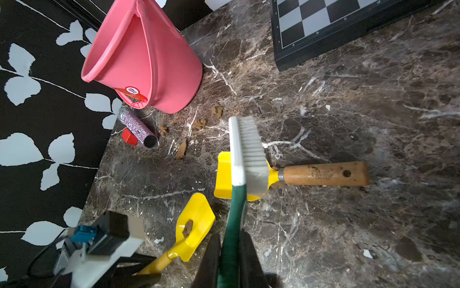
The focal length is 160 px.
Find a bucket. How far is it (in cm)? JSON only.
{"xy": [141, 58], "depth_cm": 28.0}
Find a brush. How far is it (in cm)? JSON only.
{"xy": [250, 168], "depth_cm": 11.7}
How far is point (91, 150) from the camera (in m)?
0.643
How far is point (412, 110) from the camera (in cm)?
16.8
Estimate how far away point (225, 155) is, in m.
0.263
